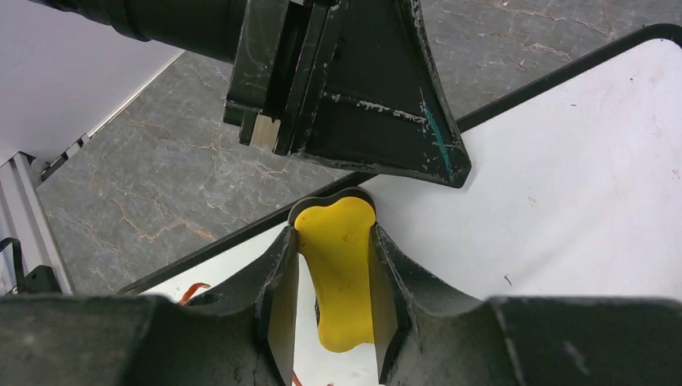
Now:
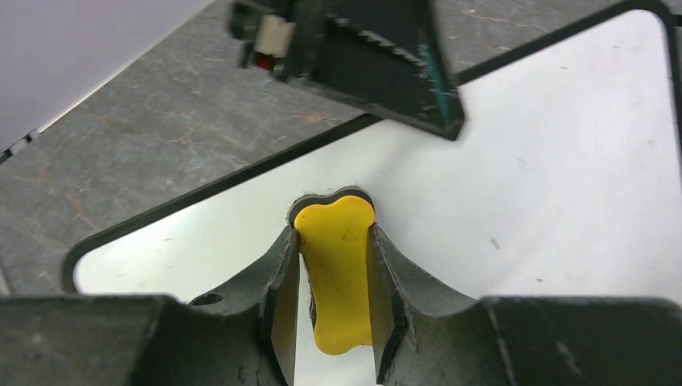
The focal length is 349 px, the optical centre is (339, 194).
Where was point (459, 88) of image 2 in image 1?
[465, 134]
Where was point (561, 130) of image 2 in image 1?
[575, 172]
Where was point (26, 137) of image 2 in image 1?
[79, 141]
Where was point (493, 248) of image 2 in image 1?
[500, 287]
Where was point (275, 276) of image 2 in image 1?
on the gripper
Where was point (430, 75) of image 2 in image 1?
[433, 130]
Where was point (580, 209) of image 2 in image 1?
[596, 249]
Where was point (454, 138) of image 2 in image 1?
[460, 186]
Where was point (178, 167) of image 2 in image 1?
[209, 173]
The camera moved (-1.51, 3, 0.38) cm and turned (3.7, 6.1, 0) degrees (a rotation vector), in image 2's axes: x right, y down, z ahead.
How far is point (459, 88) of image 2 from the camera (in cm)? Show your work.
In image 1: (465, 134)
Lens distortion: small
Corrected for the turn = (465, 134) rotated by (-3.7, -6.1, 0) degrees = (423, 159)
Shift in y = 159 - 88 = 71 px
Pixels from centre = 159 - 194 = -35 px
Depth = (focal length * move down - pixels from centre * move ahead) / shift = (349 * 3 - (-35) * 0.38) / 71 = (1047 - (-13.3)) / 71 = 1060.3 / 71 = 14.9 cm
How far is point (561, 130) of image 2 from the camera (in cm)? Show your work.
In image 1: (575, 172)
Lens distortion: small
Corrected for the turn = (575, 172) rotated by (-3.7, -6.1, 0) degrees = (524, 195)
Shift in y = 195 - 130 = 65 px
Pixels from centre = 195 - 194 = 1 px
Depth = (focal length * move down - pixels from centre * move ahead) / shift = (349 * 3 - 1 * 0.38) / 65 = (1047 - 0.38) / 65 = 1046.62 / 65 = 16.1 cm
